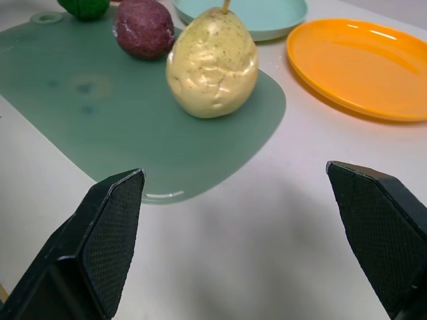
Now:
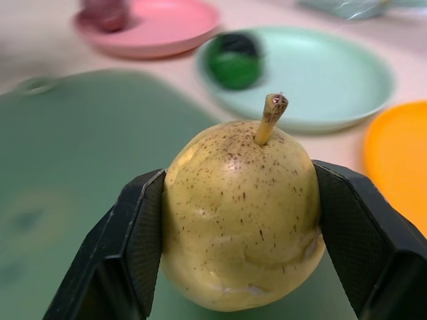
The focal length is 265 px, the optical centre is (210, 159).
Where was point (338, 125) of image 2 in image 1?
[272, 34]
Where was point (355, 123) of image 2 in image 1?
[283, 33]
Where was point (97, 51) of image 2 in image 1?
out of view
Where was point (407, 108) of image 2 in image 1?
[316, 25]
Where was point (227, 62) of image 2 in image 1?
out of view
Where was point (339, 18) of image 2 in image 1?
out of view
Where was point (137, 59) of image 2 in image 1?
out of view
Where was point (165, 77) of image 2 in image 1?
hidden
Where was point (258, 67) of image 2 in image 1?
out of view
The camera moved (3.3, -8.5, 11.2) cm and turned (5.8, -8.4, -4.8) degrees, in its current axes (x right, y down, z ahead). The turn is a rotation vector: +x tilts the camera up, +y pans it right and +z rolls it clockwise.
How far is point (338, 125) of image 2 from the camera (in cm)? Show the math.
In image 1: (272, 34)
Lens distortion: small
Corrected for the turn = (272, 34) rotated by (-5.8, 8.4, 4.8) degrees = (321, 67)
Parallax in y = 67 − 125 = -58 px
Pixels from centre = 67 − 159 = -92 px
Depth = (focal length × move down − pixels from centre × move ahead) / parallax = (265 × (-8.5) − (-92) × 11.2) / (-58) = (-2252.5 − (-1030.4)) / (-58) = -1222.1 / (-58) = 21.1 cm
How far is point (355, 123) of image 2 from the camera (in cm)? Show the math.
In image 1: (283, 33)
Lens distortion: small
Corrected for the turn = (283, 33) rotated by (-5.8, 8.4, 4.8) degrees = (332, 67)
Parallax in y = 67 − 123 = -56 px
Pixels from centre = 67 − 159 = -92 px
Depth = (focal length × move down − pixels from centre × move ahead) / parallax = (265 × (-8.5) − (-92) × 11.2) / (-56) = (-2252.5 − (-1030.4)) / (-56) = -1222.1 / (-56) = 21.8 cm
